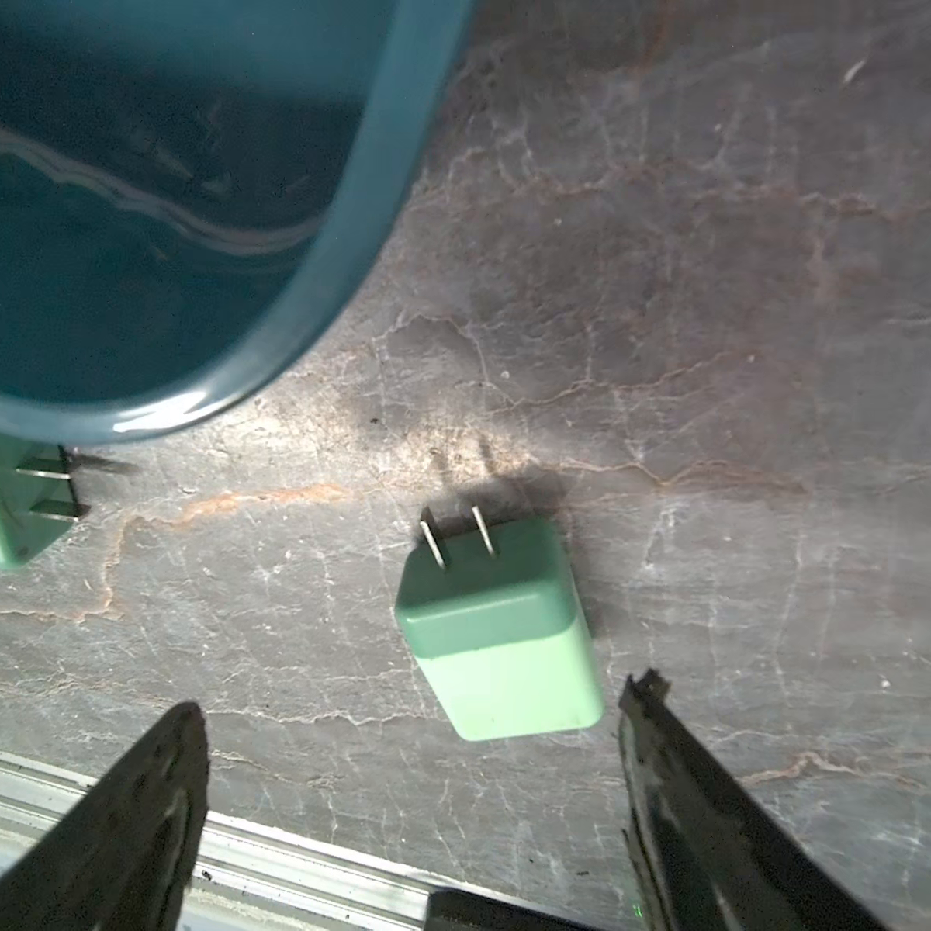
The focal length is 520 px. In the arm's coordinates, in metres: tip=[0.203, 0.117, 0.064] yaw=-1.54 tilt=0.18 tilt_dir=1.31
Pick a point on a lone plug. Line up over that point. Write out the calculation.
Lone plug: at (502, 637)
Going straight down, the gripper lands at: (434, 627)
Offset right in the picture ≈ 0.016 m
Offset up in the picture ≈ 0.001 m
Picture right, in the arm's axes = (cos(yaw), sin(yaw)) = (cos(-1.54), sin(-1.54)) = (0.031, -1.000)
Picture up, in the arm's axes = (-sin(yaw), cos(yaw)) = (1.000, 0.031)
Move = offset right × picture right + offset up × picture up = 0.016 × (0.031, -1.000) + 0.001 × (1.000, 0.031) = (0.001, -0.016) m
Target = tip + move = (0.203, 0.117) + (0.001, -0.016) = (0.204, 0.101) m
Distance to move = √(0.001² + (-0.016)²) = 0.016 m
Lined up before the move (within 0.02 m)? 0.016 < 0.02, so yes
